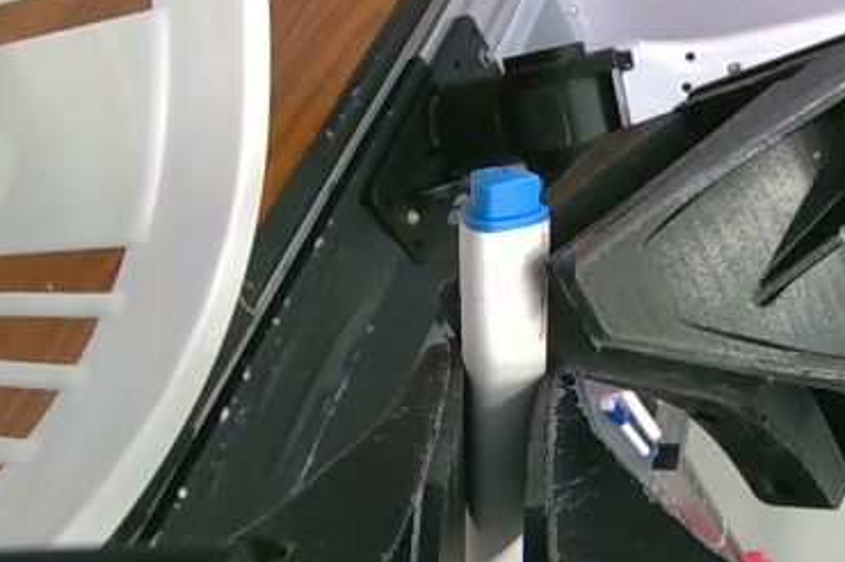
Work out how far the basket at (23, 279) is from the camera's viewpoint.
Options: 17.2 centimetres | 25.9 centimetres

25.9 centimetres

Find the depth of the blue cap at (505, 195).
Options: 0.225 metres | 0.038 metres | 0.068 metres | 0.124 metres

0.124 metres

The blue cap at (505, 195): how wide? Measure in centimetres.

1.0 centimetres

